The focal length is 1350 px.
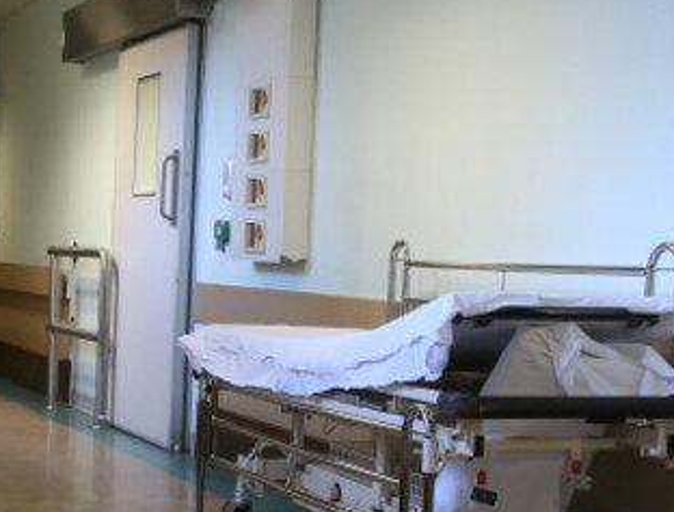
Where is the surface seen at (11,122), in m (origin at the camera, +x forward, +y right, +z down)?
(11.86, -2.80, -1.15)

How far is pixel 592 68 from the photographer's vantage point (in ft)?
14.4

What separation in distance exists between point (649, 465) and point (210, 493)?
283 centimetres

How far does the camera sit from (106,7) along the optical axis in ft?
28.5

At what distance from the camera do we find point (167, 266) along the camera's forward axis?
25.8ft

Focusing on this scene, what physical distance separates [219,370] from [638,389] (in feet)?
5.32

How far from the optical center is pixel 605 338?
3.84 metres

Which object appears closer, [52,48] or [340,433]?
[340,433]

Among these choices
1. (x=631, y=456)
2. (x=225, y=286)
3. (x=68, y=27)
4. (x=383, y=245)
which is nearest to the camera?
(x=631, y=456)

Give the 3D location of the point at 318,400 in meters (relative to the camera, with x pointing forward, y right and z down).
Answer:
(4.28, -0.06, 0.46)

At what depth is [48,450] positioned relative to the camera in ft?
24.4

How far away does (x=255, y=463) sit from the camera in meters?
4.87

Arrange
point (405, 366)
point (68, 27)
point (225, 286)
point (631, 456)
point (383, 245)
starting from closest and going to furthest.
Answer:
point (405, 366), point (631, 456), point (383, 245), point (225, 286), point (68, 27)

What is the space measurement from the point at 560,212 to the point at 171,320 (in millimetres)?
3691

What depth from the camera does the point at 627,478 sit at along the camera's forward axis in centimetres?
432

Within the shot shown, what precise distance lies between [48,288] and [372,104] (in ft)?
16.5

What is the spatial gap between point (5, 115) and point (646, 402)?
31.0 feet

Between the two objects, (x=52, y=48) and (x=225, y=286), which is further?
(x=52, y=48)

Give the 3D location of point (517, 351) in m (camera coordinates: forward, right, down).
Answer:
(3.66, 0.49, 0.26)

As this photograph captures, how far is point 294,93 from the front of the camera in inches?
249

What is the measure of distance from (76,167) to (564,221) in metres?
6.15

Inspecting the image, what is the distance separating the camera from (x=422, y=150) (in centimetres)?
541

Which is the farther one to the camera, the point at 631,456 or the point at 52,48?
the point at 52,48
